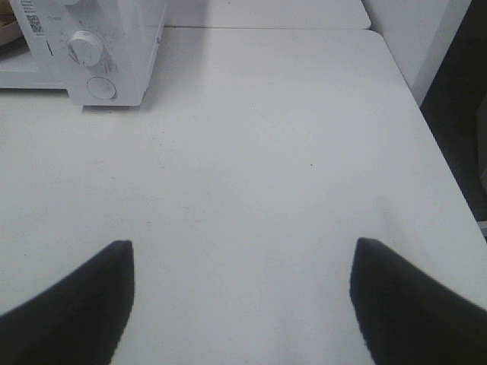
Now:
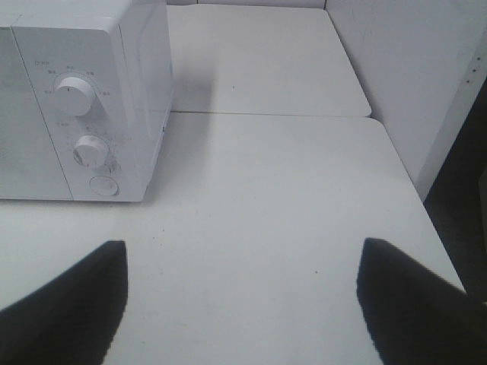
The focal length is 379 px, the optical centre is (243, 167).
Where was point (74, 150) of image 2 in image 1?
[69, 45]
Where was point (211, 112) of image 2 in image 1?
[206, 27]
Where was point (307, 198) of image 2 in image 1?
[303, 102]
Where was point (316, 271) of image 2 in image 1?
[311, 165]
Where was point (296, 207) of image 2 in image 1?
[293, 111]
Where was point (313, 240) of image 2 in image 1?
[308, 139]
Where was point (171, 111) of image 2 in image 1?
[165, 26]
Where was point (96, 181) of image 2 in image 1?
[93, 83]
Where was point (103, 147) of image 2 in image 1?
[98, 43]
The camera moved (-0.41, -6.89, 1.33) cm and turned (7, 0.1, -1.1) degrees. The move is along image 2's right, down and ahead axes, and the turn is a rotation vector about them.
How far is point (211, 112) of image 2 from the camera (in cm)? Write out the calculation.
Match in image 1: (206, 27)
Lens distortion: small
Without the rotation = (206, 27) rotated by (-7, -0.1, 1.1) degrees = (209, 77)
Disparity in y = 77 - 112 = -35 px
Pixels from centre = 77 - 167 = -90 px
Depth = (focal length × move down - pixels from centre × move ahead) / disparity = (379 × (-6.89) - (-90) × 1.33) / (-35) = (-2611.31 - (-119.7)) / (-35) = -2491.61 / (-35) = 71.2 cm
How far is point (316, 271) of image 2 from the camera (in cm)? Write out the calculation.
Match in image 1: (311, 165)
Lens distortion: small
Without the rotation = (311, 165) rotated by (-7, -0.1, 1.1) degrees = (310, 213)
Disparity in y = 213 - 271 = -58 px
Pixels from centre = 213 - 167 = 46 px
Depth = (focal length × move down - pixels from centre × move ahead) / disparity = (379 × (-6.89) - 46 × 1.33) / (-58) = (-2611.31 - 61.18) / (-58) = -2672.49 / (-58) = 46.1 cm
